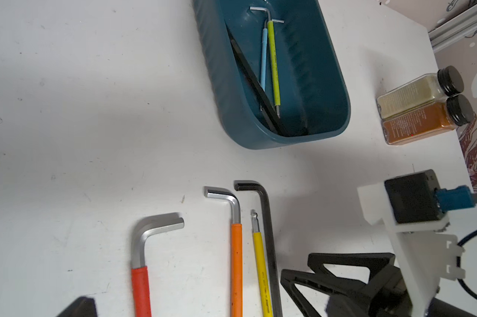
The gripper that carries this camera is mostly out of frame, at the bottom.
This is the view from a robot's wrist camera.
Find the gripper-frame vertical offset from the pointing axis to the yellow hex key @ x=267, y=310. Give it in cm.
down by 15.9 centimeters
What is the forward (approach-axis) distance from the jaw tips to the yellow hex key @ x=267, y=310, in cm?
10.7 centimeters
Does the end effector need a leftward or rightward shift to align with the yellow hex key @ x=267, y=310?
right
